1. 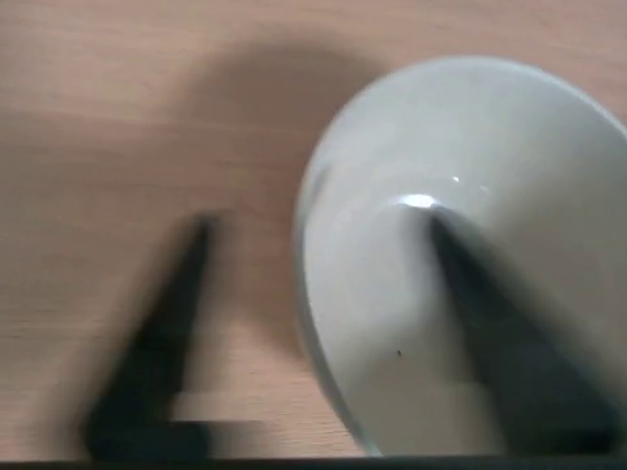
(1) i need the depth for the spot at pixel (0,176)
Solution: 138 mm
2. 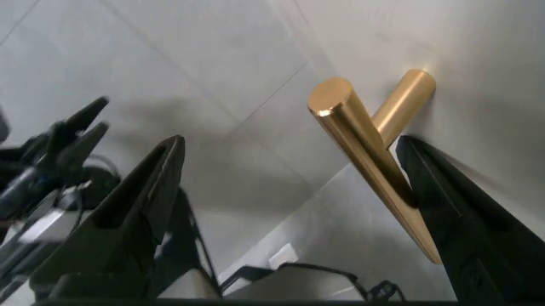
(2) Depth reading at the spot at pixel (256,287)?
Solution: 689 mm
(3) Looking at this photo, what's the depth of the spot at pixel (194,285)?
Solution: 440 mm
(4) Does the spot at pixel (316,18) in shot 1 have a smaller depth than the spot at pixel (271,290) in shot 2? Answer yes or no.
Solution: Yes
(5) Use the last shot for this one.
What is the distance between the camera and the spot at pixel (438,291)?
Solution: 609 mm
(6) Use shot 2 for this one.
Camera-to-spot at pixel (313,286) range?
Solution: 628 mm
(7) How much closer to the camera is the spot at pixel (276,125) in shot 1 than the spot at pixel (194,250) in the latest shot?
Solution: 329 mm
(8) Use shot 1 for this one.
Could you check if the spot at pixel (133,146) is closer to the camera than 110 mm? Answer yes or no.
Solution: No
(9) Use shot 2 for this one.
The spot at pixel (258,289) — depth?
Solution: 683 mm
